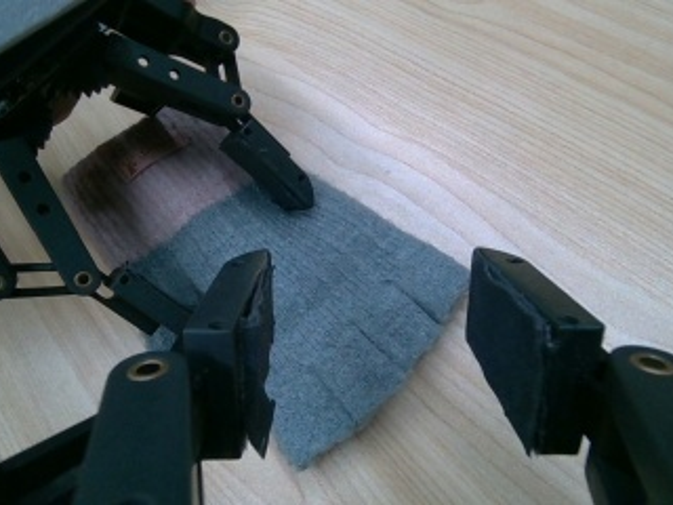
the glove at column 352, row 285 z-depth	174 mm
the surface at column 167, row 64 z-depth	152 mm
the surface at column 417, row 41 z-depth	244 mm
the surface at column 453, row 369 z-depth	166 mm
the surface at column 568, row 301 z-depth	76 mm
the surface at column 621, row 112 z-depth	204 mm
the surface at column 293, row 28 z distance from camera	265 mm
